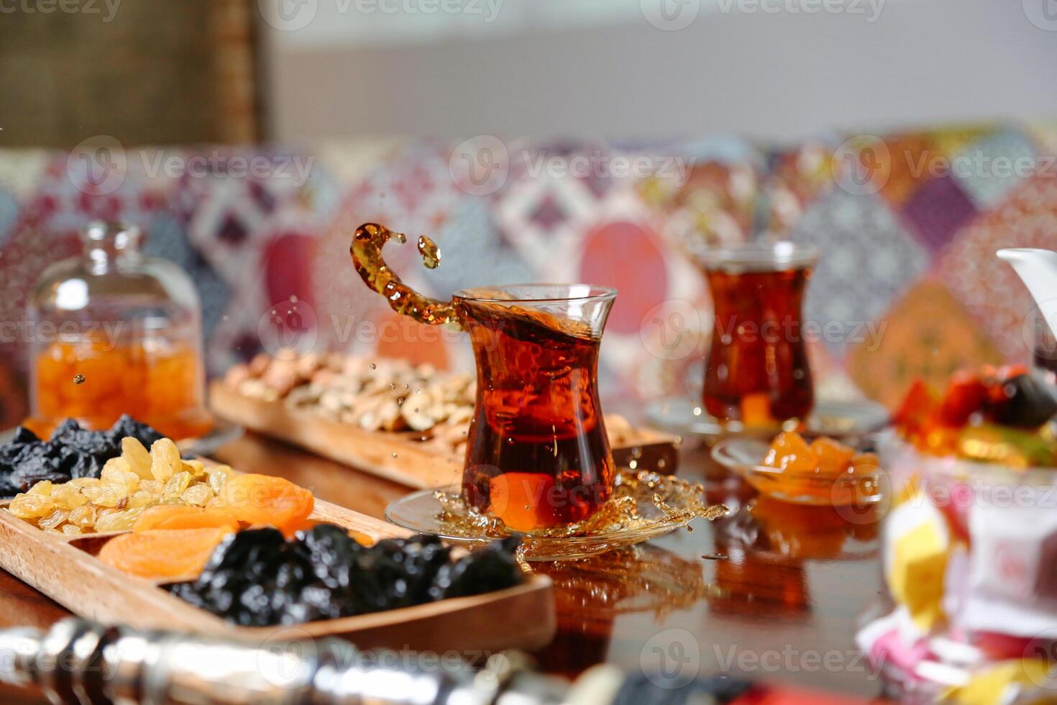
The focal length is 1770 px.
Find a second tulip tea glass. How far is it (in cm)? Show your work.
Position in the image: (759, 334)
Endpoints: (755, 425), (761, 243)
Apparent span = √((761 − 755)² + (425 − 243)²) = 182 px
True span ≈ 9.2 cm
Depth = focal length × true span ÷ apparent span = 1770 × 9.2 ÷ 182 = 89.5 cm
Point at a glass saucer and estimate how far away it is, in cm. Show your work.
Position in the image: (618, 527)
Endpoints: (386, 518), (725, 511)
Apparent span = √((725 − 386)² + (518 − 511)²) = 339 px
True span ≈ 13.7 cm
Depth = focal length × true span ÷ apparent span = 1770 × 13.7 ÷ 339 = 71.5 cm
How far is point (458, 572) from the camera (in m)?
0.594
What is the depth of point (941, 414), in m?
0.571
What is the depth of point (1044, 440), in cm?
55.7
